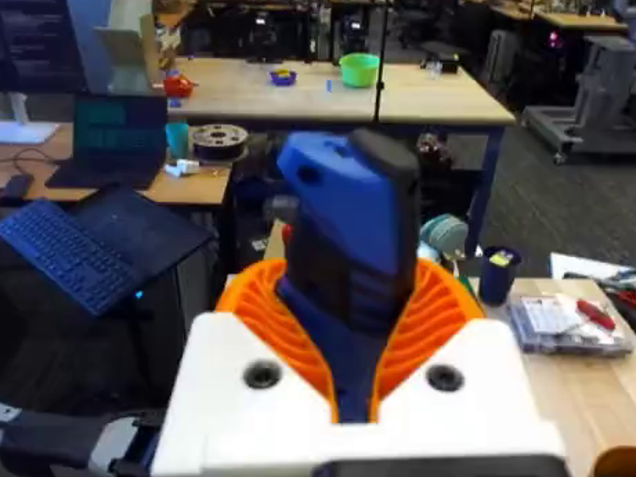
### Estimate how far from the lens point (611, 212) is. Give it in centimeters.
Around 304.2cm.

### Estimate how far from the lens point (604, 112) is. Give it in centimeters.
Around 371.5cm.

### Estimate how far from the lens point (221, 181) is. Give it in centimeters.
Around 160.5cm.

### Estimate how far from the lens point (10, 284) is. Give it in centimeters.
Around 237.9cm.

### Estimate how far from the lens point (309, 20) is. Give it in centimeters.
Around 370.1cm.

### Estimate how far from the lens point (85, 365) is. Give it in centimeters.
Around 199.1cm.

